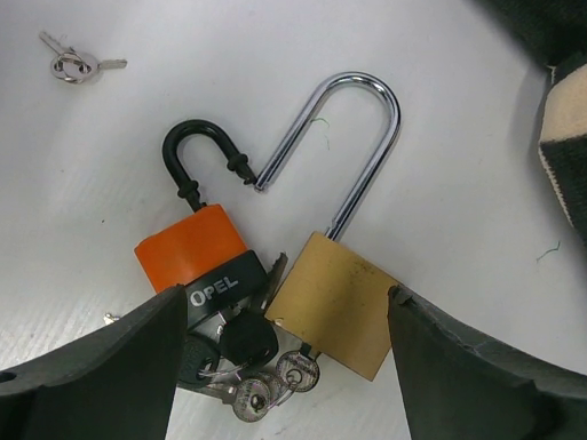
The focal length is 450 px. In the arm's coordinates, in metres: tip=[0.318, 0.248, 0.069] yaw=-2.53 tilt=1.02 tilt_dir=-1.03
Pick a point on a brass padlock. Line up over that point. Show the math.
Brass padlock: at (330, 302)
Going straight down, the gripper lands at: (275, 295)
Gap right in the picture ~ 0.024 m
Gap up in the picture ~ -0.003 m
Picture right, in the arm's axes = (cos(yaw), sin(yaw)) = (cos(-2.53), sin(-2.53)) = (-0.819, -0.574)
Picture up, in the arm's axes = (-sin(yaw), cos(yaw)) = (0.574, -0.819)
Move = gap right * picture right + gap up * picture up = 0.024 * (-0.819, -0.574) + (-0.003) * (0.574, -0.819) = (-0.021, -0.011) m
Target = tip + move = (0.318, 0.248) + (-0.021, -0.011) = (0.297, 0.237) m
Length of the move = sqrt((-0.021)**2 + (-0.011)**2) = 0.024 m
Lined up already (within 0.02 m)? 0.024 >= 0.02, so no
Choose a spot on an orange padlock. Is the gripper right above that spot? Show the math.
Orange padlock: at (203, 254)
Going straight down, the gripper lands at: (275, 295)
Gap right in the picture ~ -0.030 m
Gap up in the picture ~ 0.016 m
Picture right, in the arm's axes = (cos(yaw), sin(yaw)) = (cos(-2.53), sin(-2.53)) = (-0.819, -0.574)
Picture up, in the arm's axes = (-sin(yaw), cos(yaw)) = (0.574, -0.819)
Move = gap right * picture right + gap up * picture up = -0.030 * (-0.819, -0.574) + 0.016 * (0.574, -0.819) = (0.034, 0.004) m
Target = tip + move = (0.318, 0.248) + (0.034, 0.004) = (0.352, 0.252) m
Length of the move = sqrt(0.034**2 + 0.004**2) = 0.034 m
Lined up (within 0.02 m)? 0.034 >= 0.02, so no
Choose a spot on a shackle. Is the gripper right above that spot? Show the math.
Shackle: at (344, 79)
Going straight down, the gripper lands at: (275, 295)
Gap right in the picture ~ 0.035 m
Gap up in the picture ~ 0.105 m
Picture right, in the arm's axes = (cos(yaw), sin(yaw)) = (cos(-2.53), sin(-2.53)) = (-0.819, -0.574)
Picture up, in the arm's axes = (-sin(yaw), cos(yaw)) = (0.574, -0.819)
Move = gap right * picture right + gap up * picture up = 0.035 * (-0.819, -0.574) + 0.105 * (0.574, -0.819) = (0.032, -0.106) m
Target = tip + move = (0.318, 0.248) + (0.032, -0.106) = (0.350, 0.142) m
Length of the move = sqrt(0.032**2 + (-0.106)**2) = 0.111 m
Lined up (within 0.02 m)? 0.111 >= 0.02, so no
